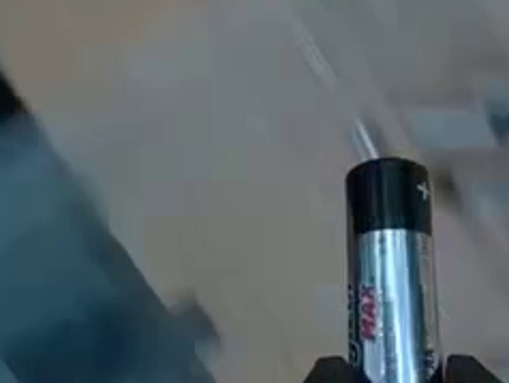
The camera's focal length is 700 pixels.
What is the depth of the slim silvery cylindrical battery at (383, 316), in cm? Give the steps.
True span ≈ 1.3 cm
Opposite edges: (349, 317), (434, 316)
Span in pixels = √((434 − 349)² + (317 − 316)²) = 85 px
Depth = focal length × true span ÷ span in pixels = 700 × 1.3 ÷ 85 = 10.7 cm
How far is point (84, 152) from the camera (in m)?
0.327
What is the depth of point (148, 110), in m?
0.309
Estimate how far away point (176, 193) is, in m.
0.318
